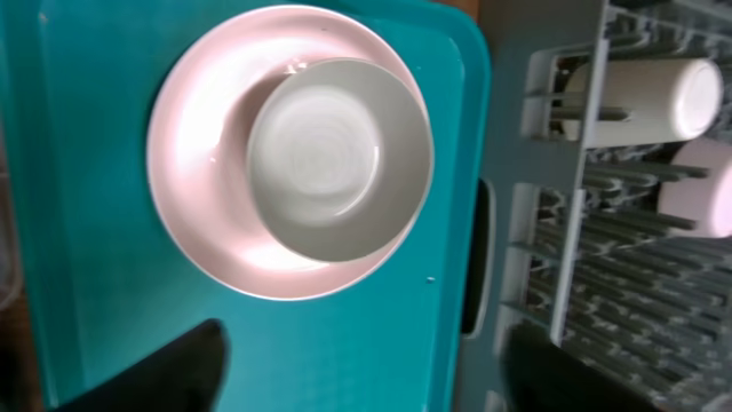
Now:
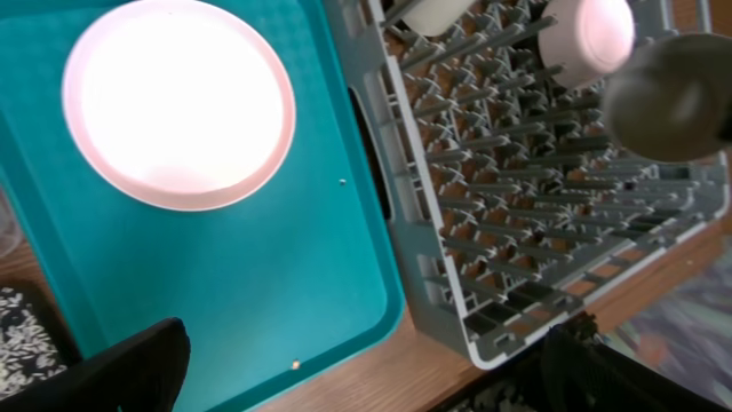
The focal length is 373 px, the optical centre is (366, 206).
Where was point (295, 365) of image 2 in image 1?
out of view
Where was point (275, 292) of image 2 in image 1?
[317, 397]
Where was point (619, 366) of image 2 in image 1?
on the gripper
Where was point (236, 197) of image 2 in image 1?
[322, 287]
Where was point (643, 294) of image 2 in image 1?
out of view
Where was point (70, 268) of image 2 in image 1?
[73, 339]
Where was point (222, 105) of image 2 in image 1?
[341, 164]
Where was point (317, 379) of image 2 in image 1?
out of view
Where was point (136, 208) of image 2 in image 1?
[190, 272]
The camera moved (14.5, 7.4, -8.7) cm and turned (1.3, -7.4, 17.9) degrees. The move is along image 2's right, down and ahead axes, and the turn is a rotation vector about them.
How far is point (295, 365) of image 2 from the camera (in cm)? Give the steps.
In image 1: out of view, so can't triangulate
Depth by eye ≈ 40.0 cm
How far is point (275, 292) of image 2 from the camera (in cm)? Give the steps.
In image 1: (317, 397)
Lens distortion: small
Corrected for the turn = (317, 397) rotated by (-1.3, 7.4, -17.9) degrees = (427, 406)
Shift in x = 427 - 275 = 152 px
Pixels from centre = 427 - 366 = 61 px
Depth = (focal length × move right - pixels from centre × move ahead) / shift = (373 × 14.5 - 61 × (-8.7)) / 152 = (5408.5 - (-530.7)) / 152 = 5939.2 / 152 = 39.1 cm
